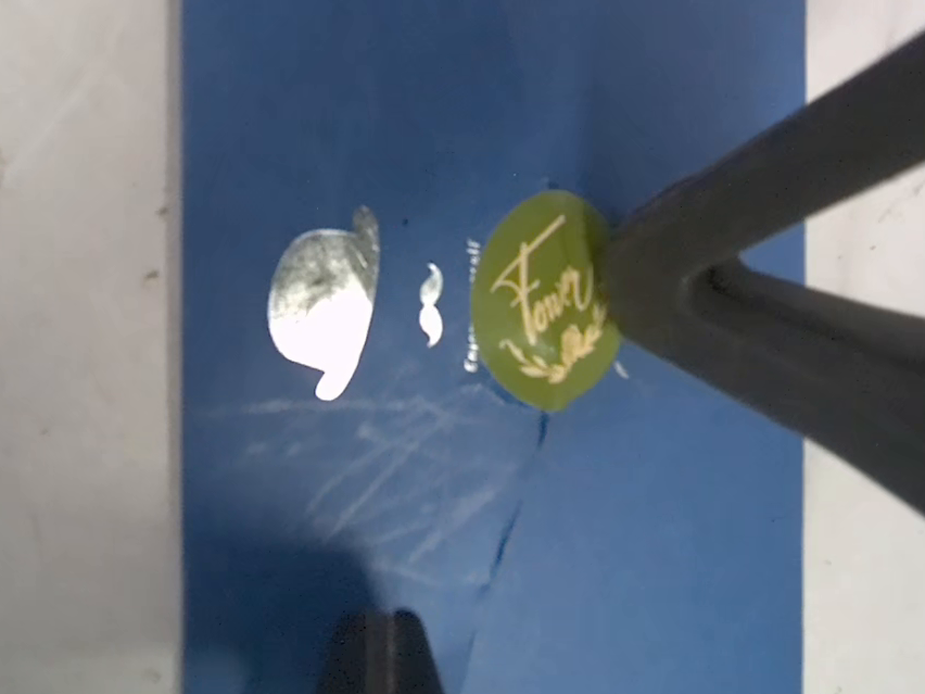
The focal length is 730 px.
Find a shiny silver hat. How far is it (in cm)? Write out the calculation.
Position in the image: (324, 315)
Edge pixels: (271, 289), (372, 309)
Span in pixels = sqrt((372 - 271)**2 + (309 - 289)**2) = 103 px
Real span ~ 1.4 cm
Distance from the camera = focal length * real span / span in pixels = 730 * 1.4 / 103 = 9.9 cm
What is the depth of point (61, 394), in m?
0.08
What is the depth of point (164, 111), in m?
0.09
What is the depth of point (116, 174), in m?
0.09
